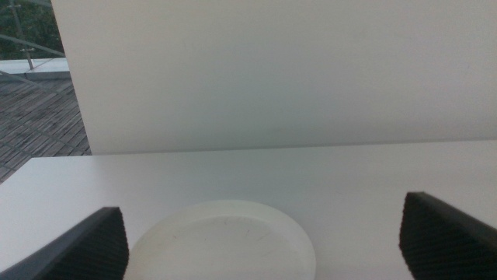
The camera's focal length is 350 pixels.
Question: How far is the fingertip position from the cream bowl seen at column 226, row 241?
(A) 0.280 meters
(B) 0.543 meters
Answer: A

